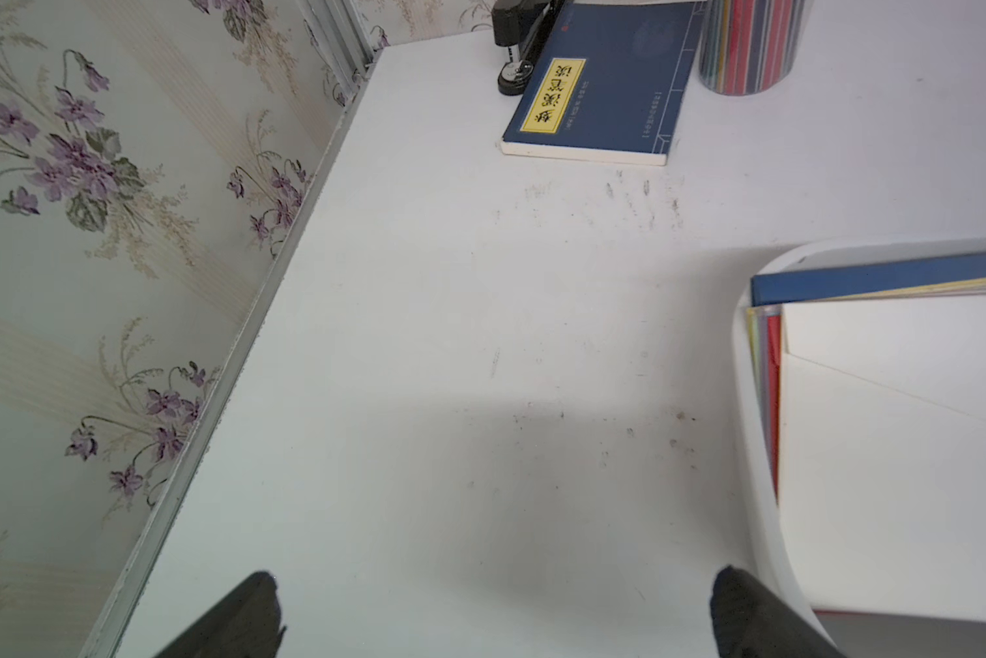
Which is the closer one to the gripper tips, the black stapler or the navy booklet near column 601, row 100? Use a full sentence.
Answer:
If you compare the black stapler and the navy booklet near column 601, row 100, the one nearest the gripper jaws is the navy booklet.
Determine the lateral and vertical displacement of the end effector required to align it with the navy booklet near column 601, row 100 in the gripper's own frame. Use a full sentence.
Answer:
To line the gripper up with the navy booklet near column 601, row 100 in its own frame, it should move 3.0in to the right and 3.6in up.
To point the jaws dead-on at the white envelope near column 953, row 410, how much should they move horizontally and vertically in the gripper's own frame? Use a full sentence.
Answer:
For the TCP to aim directly at the white envelope, the required in-plane correction is 5.8in to the right and 0.2in up.
